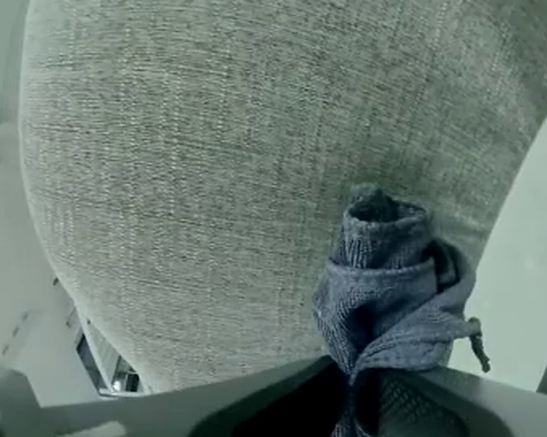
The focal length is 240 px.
1. Estimate the distance from the camera to the bunched cloth located at [388, 292]. (in cm)
approx. 8.5 centimeters
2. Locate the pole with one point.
I can't spot any pole.
